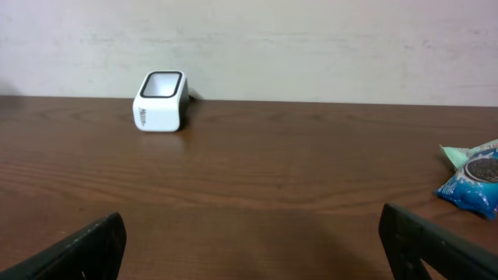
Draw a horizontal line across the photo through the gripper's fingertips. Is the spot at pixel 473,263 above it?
no
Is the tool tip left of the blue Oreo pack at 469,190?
yes
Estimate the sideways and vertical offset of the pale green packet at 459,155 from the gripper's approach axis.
12.5 inches to the right / 4.2 inches down
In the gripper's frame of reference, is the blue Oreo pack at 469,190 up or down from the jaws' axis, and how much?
4.5 inches down
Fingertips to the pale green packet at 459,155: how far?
approximately 16.7 inches
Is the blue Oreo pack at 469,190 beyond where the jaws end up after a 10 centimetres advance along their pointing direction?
yes
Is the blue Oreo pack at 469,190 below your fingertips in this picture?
no
